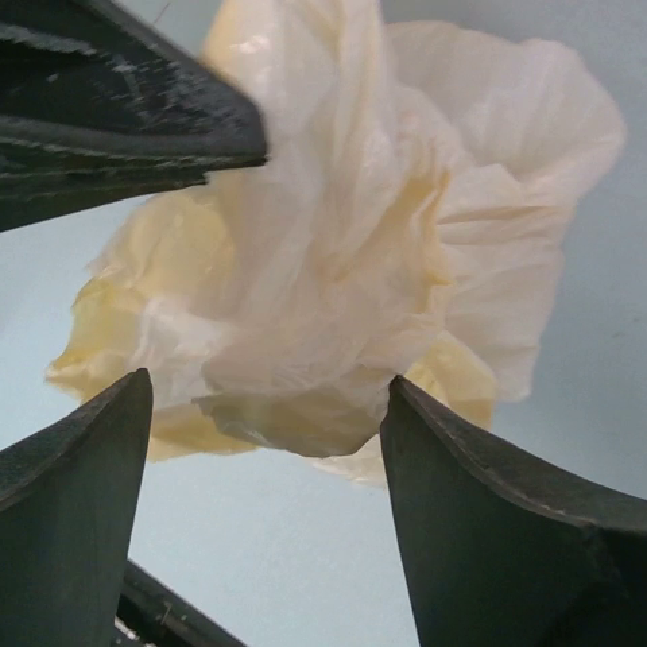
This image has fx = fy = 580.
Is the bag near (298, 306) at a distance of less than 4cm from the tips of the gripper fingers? Yes
